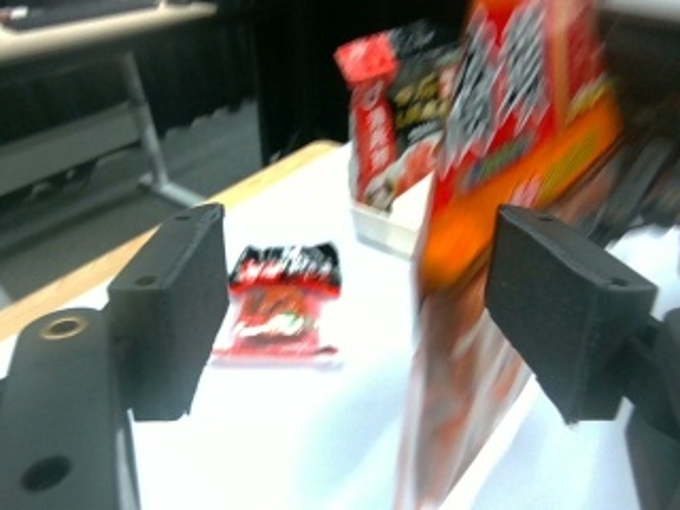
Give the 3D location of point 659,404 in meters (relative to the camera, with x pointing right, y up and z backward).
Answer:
(0.048, -0.023, -0.070)

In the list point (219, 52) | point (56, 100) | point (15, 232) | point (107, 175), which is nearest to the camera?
point (15, 232)

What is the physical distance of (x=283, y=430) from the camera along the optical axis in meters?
0.34

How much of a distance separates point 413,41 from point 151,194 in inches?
70.76

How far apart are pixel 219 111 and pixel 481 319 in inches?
107.58

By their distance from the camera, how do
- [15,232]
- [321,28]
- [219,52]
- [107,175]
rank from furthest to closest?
[219,52]
[107,175]
[15,232]
[321,28]

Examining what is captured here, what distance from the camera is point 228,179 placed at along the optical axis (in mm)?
2064

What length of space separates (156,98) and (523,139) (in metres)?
2.51

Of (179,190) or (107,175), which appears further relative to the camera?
(107,175)

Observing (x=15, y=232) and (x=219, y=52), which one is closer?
(x=15, y=232)

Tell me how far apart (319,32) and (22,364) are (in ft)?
4.72

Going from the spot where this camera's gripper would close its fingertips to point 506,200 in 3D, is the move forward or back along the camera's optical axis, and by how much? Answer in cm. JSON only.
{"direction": "forward", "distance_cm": 3.7}

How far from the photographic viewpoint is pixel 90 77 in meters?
1.99

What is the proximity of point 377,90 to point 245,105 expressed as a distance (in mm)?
2533

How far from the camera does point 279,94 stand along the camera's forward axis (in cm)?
154.5

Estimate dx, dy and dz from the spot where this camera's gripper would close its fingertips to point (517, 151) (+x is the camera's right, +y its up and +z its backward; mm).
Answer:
(52, 27, -33)

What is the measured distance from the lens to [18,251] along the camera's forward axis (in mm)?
1673

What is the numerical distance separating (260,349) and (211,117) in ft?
8.32

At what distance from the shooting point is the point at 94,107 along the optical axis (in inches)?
80.27

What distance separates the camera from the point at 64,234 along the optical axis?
1.75m

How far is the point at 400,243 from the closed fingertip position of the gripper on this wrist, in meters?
0.39

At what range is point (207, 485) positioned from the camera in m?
0.31

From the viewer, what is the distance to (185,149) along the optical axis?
2.33 m

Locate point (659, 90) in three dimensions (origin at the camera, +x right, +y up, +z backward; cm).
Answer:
(14.2, 7.3, -20.7)

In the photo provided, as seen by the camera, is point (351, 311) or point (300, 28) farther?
point (300, 28)

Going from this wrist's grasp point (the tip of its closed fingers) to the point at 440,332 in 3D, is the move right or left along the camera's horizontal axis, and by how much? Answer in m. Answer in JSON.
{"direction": "right", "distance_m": 0.029}

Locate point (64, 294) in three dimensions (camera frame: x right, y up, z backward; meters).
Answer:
(-0.291, -0.042, -0.478)
